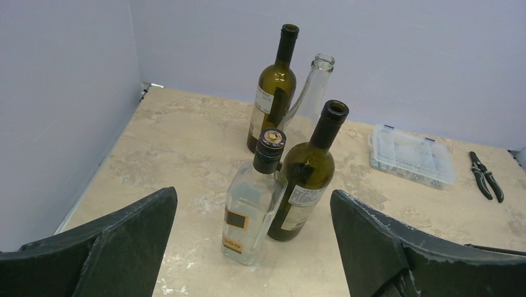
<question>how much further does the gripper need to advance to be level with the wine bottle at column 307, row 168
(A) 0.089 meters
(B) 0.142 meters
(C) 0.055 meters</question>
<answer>(B)</answer>
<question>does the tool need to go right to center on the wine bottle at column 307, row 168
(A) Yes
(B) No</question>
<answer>(A)</answer>
